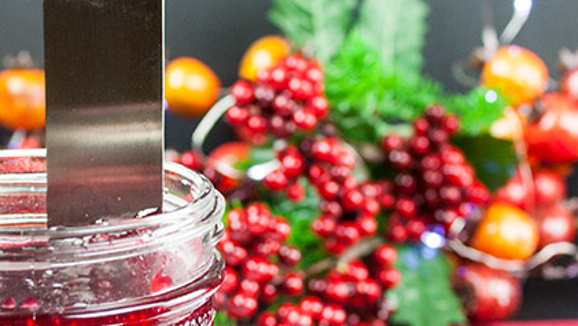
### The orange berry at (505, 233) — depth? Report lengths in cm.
Looks like 57.6 cm.

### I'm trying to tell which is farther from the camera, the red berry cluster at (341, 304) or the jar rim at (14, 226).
It would be the red berry cluster.

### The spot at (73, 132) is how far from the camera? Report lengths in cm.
The camera is 33.3 cm from the spot at (73, 132).

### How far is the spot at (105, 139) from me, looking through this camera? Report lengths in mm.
Estimated at 334 mm.

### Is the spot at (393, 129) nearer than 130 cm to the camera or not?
yes

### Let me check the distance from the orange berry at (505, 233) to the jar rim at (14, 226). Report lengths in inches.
Approximately 10.2 in.

